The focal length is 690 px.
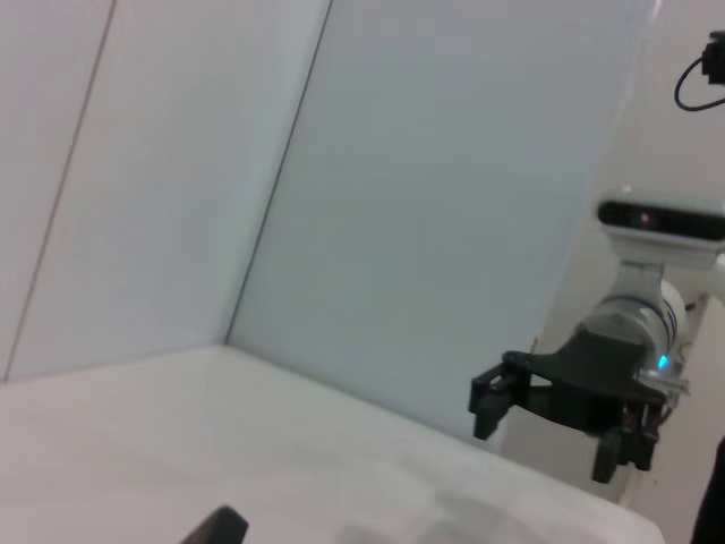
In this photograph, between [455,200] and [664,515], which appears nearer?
[455,200]

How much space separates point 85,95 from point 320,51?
0.420 metres

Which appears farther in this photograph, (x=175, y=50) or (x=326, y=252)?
(x=326, y=252)

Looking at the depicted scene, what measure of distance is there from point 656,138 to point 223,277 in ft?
4.397

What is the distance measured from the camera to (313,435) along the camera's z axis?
71.0 centimetres

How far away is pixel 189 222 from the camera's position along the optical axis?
0.766m

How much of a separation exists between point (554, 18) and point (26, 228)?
635 mm

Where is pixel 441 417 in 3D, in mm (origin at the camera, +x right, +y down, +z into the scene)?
(110, 182, 883)

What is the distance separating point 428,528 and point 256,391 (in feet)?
0.934

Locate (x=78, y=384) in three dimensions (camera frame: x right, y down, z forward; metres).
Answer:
(-0.253, 0.100, 0.635)

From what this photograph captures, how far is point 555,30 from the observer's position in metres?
0.835

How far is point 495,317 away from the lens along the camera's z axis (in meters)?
0.865

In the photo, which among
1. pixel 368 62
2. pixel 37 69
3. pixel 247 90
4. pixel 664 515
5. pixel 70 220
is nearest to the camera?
pixel 37 69

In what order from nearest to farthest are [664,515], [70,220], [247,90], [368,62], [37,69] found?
[37,69]
[70,220]
[247,90]
[368,62]
[664,515]

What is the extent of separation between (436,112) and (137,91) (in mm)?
397

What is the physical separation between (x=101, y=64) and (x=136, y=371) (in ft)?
1.038

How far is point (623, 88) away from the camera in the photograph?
82.0cm

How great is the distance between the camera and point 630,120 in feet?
5.885

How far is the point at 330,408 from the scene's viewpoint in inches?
32.20

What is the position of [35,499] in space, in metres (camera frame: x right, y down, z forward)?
(-0.199, 0.139, 0.433)

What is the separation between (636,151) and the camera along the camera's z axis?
5.883 feet

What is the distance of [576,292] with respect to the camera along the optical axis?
65.20 inches

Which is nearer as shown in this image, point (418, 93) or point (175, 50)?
point (175, 50)
